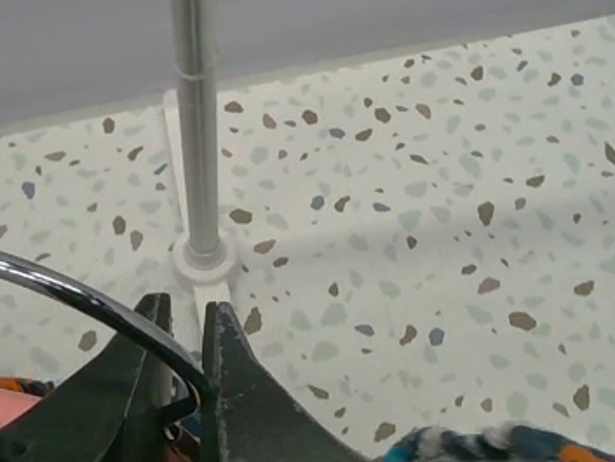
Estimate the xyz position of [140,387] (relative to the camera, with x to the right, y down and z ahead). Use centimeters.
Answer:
(-2.3, 2.2, 9.2)

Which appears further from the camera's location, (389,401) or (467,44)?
(467,44)

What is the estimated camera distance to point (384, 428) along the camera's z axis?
0.53 metres

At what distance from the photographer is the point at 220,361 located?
4.03 inches

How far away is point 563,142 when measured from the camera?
663 millimetres

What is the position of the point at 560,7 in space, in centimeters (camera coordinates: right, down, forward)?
(26.7, -23.8, 74.5)

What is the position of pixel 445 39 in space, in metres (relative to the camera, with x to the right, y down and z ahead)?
(0.144, -0.203, 0.731)

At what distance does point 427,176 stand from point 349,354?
0.19 m

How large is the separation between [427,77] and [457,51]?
0.160ft

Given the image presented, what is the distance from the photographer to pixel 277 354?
557 millimetres

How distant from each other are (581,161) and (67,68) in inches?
19.69

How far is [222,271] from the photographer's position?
56.4 cm

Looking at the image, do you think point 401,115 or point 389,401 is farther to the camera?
point 401,115

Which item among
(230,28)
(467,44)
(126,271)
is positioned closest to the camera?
(126,271)

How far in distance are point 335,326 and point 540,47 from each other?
0.38 m

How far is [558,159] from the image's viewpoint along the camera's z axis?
65.4 cm

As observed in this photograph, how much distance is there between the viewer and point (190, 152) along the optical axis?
1.416 feet

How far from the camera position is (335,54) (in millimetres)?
720

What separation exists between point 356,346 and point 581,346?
0.577 ft

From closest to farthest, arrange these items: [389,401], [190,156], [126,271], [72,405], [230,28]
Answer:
[72,405] → [190,156] → [389,401] → [126,271] → [230,28]

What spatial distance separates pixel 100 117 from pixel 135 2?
12.9 centimetres

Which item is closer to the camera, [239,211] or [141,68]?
[239,211]

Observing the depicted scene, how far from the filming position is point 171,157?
0.64 meters
